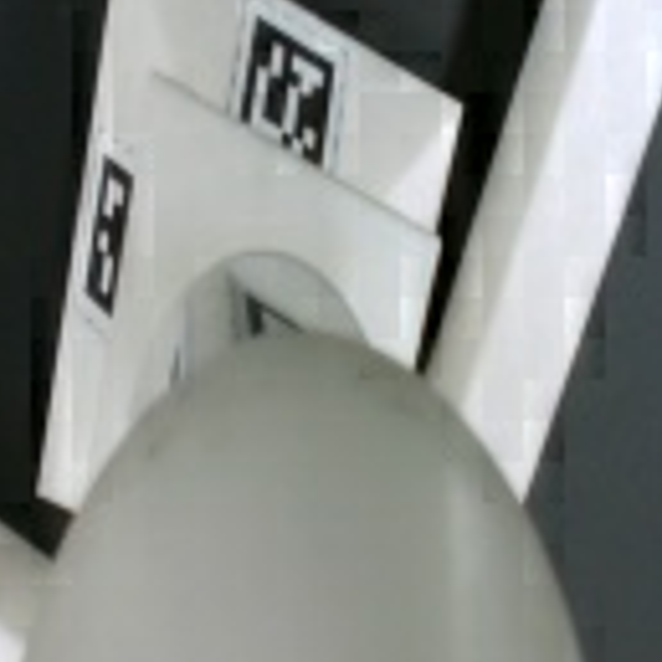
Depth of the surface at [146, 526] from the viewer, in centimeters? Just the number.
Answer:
7.5
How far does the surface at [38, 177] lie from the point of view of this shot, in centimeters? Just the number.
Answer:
20.1
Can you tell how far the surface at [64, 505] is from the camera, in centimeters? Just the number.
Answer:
20.1
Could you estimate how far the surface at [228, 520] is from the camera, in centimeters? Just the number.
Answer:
7.5
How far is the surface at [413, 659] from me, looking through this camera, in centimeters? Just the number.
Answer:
7.6
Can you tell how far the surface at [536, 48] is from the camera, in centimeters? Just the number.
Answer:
20.7
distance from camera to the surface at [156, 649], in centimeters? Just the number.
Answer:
7.3
